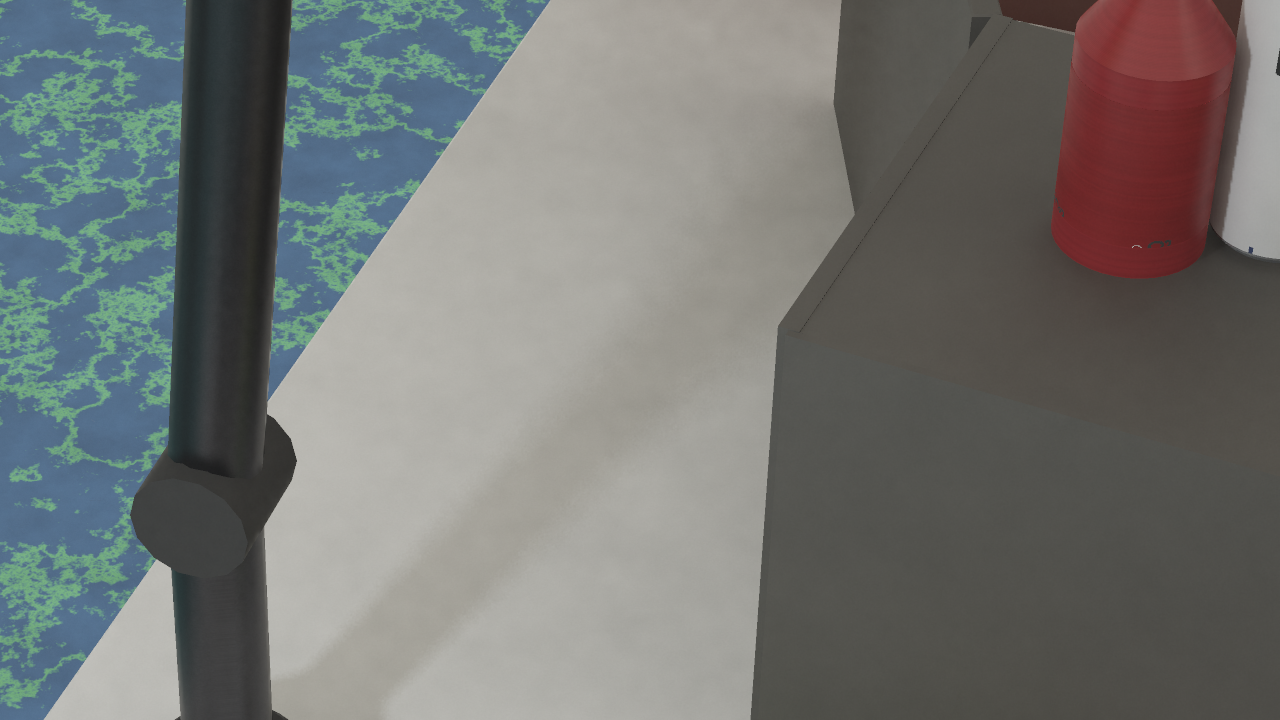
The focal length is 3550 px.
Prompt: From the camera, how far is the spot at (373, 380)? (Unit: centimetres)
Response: 185

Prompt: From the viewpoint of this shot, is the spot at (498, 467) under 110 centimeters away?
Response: No.

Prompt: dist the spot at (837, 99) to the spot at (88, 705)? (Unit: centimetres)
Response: 63

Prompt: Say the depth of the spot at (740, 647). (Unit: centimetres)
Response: 170

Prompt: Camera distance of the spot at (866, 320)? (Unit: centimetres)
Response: 139

